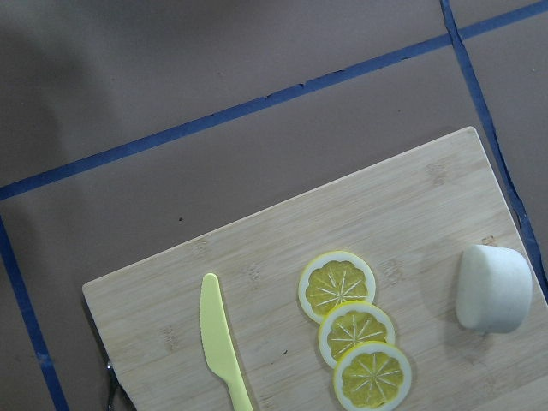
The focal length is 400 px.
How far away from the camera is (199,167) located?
31.9 cm

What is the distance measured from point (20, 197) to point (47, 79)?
0.097m

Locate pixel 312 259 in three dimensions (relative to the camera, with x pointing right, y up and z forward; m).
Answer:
(0.029, -0.040, 0.304)

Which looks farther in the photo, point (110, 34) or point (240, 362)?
point (110, 34)

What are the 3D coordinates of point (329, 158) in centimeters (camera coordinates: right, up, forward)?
(4.4, 4.0, 32.3)

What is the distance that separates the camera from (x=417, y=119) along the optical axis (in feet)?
1.071

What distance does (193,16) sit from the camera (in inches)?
12.77

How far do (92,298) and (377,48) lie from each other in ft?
0.983

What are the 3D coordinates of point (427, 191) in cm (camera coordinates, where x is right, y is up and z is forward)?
(11.9, 1.3, 31.0)

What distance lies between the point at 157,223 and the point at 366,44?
0.224m

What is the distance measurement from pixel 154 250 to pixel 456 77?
284 millimetres

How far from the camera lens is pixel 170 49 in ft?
1.058

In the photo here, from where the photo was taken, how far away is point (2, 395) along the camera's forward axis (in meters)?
0.306

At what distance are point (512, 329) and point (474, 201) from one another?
9.6 cm

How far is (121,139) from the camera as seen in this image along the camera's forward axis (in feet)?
1.044

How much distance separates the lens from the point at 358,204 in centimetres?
30.8

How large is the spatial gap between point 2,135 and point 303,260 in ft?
0.847

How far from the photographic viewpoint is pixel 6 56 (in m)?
0.318

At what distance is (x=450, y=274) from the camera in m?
0.308
